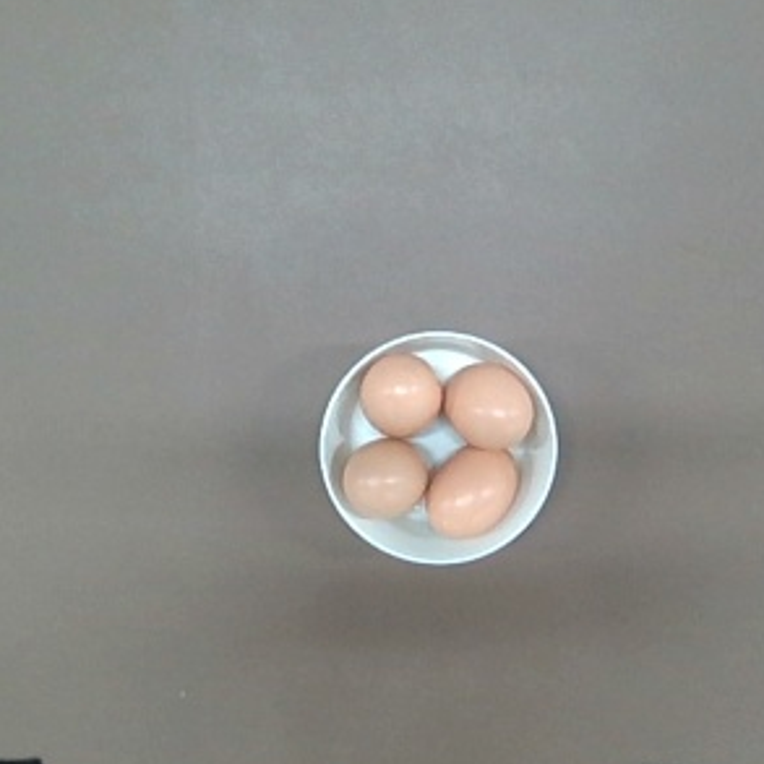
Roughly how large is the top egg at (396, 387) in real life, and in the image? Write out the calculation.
True size ≈ 4.0 cm
Opposite edges: (382, 358), (418, 430)
Size in pixels = √((418 − 382)² + (430 − 358)²) = 80 px
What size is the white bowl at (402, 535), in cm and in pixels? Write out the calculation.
True size ≈ 12.2 cm
Opposite edges: (319, 448), (556, 448)
Size in pixels = 556 − 319 = 237 px
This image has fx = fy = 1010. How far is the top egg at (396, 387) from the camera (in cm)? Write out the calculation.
Depth = focal length × true size / size in pixels = 1010 × 4.0 / 80 = 50.5 cm
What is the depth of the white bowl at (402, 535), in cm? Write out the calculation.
Depth = focal length × true size / size in pixels = 1010 × 12.2 / 237 = 52.0 cm
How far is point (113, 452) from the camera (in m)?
0.56
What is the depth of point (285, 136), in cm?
53.1
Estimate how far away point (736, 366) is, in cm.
54.9
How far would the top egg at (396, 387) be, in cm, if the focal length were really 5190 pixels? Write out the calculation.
Depth = focal length × true size / size in pixels = 5190 × 4.0 / 80 = 259.5 cm
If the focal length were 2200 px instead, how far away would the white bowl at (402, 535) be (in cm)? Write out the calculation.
Depth = focal length × true size / size in pixels = 2200 × 12.2 / 237 = 113.2 cm
